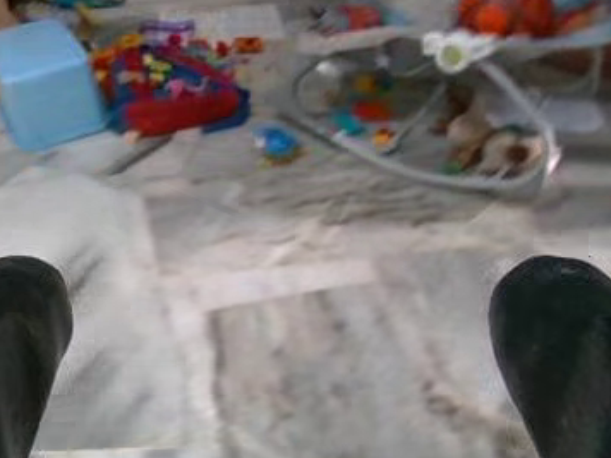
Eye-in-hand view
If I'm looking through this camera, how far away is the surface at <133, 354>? 3.5 feet
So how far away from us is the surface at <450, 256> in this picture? 4.1 feet
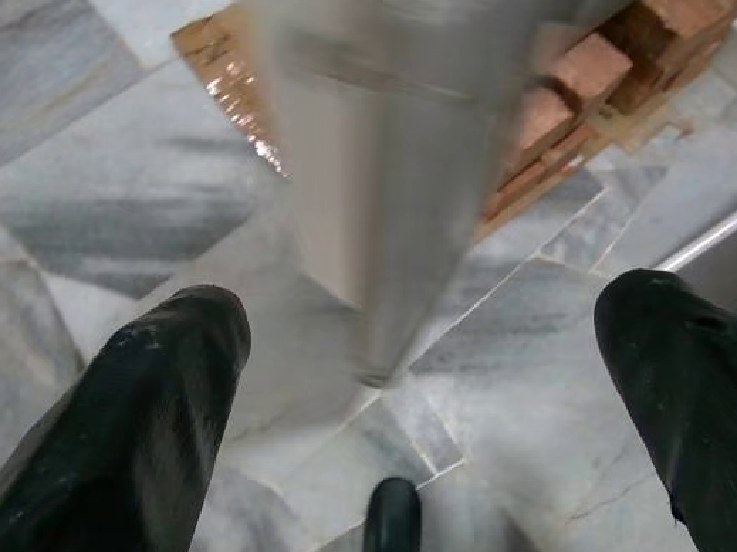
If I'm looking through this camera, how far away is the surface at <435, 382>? 2.4 feet
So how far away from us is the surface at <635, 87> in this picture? 2.7 feet
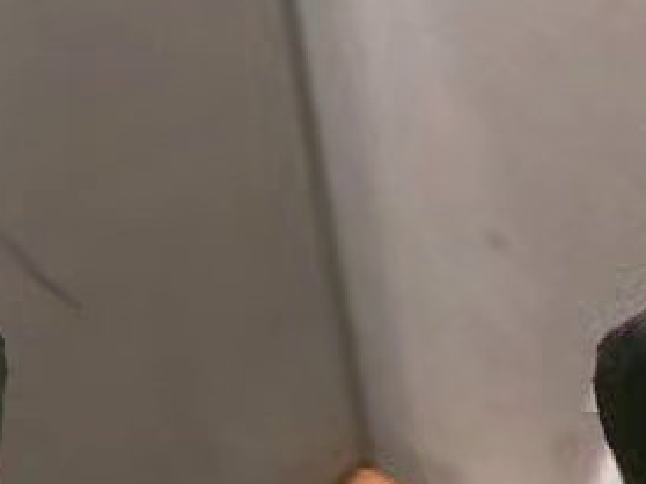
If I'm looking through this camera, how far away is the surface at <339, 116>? 2.5 feet
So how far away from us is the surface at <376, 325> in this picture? 2.8 feet
